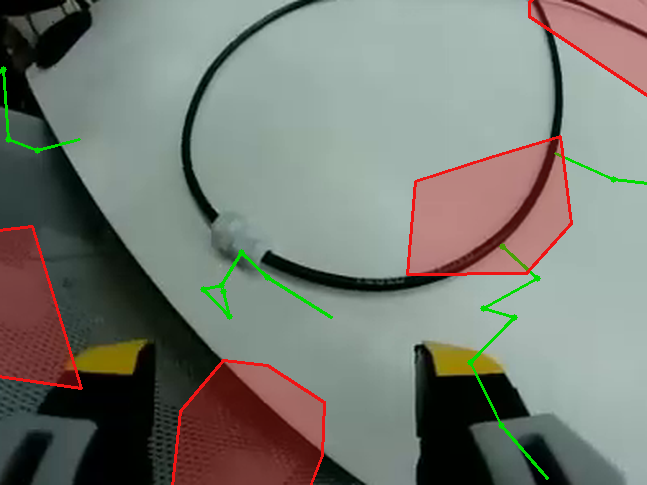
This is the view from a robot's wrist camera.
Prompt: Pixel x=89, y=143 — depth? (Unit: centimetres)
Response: 23.6

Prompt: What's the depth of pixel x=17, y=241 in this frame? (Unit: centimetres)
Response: 16.7

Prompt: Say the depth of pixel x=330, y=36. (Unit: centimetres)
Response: 22.7

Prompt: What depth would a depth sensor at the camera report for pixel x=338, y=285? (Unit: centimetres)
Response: 17.2

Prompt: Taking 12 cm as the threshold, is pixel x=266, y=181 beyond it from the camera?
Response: Yes.

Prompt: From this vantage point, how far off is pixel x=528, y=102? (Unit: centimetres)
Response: 18.8

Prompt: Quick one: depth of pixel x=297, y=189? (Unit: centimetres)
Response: 19.4

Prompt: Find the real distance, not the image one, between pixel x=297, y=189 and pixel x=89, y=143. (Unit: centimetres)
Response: 19.5

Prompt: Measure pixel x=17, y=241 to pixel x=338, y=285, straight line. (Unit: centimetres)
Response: 21.4

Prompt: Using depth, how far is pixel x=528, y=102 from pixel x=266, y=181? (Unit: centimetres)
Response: 18.2

